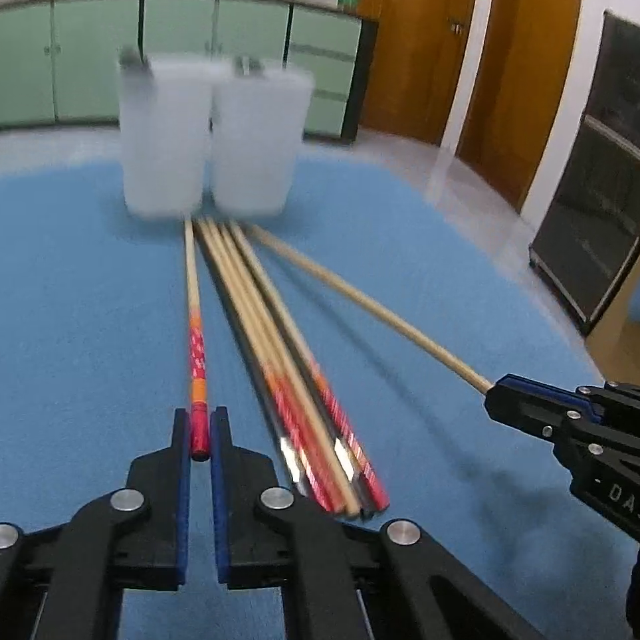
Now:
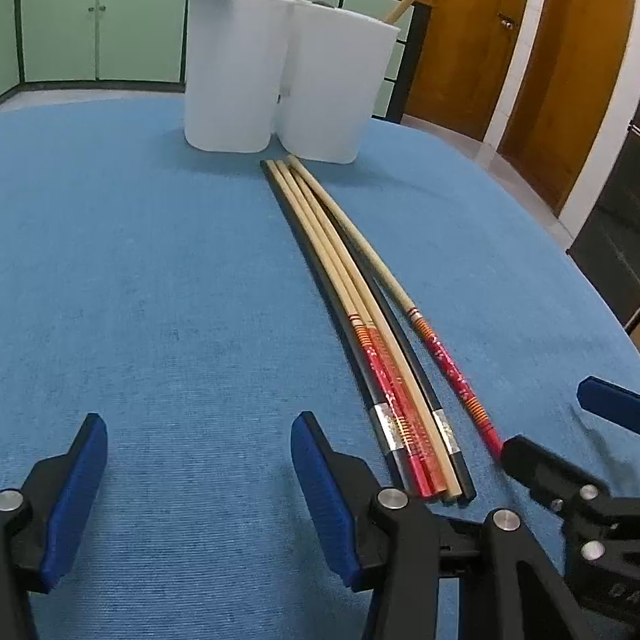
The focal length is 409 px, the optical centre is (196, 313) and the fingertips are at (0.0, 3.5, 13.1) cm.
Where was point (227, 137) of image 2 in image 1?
[162, 200]
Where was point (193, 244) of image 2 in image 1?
[131, 310]
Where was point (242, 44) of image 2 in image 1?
[169, 120]
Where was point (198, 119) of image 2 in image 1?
[135, 185]
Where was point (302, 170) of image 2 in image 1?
[230, 229]
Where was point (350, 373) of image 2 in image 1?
[261, 413]
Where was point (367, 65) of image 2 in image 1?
[286, 124]
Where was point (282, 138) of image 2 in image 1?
[214, 196]
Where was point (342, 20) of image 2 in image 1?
[259, 88]
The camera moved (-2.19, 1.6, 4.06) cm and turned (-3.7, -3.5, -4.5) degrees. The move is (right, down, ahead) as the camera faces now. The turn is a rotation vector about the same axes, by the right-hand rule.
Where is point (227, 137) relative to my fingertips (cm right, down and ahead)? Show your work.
In image 1: (162, 200)
Lens distortion: too large to triangulate
Depth by eye: about 27.2 cm
Right of the camera: about 2.2 cm
Down from the camera: about -12.5 cm
Offset = (right, down, depth) - fingertips = (2.2, -12.5, 27.2) - (0.0, 3.5, 13.1) = (2.2, -16.0, 14.1) cm
If I closed now, would that point be between the fingertips? no
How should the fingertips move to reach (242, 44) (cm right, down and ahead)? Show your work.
In image 1: (169, 120)
Lens distortion: too large to triangulate
Depth by eye: about 21.5 cm
Right of the camera: about 2.9 cm
Down from the camera: about -16.9 cm
Offset = (right, down, depth) - fingertips = (2.9, -16.9, 21.5) - (0.0, 3.5, 13.1) = (2.9, -20.4, 8.4) cm
If I closed now, would that point be between the fingertips? no
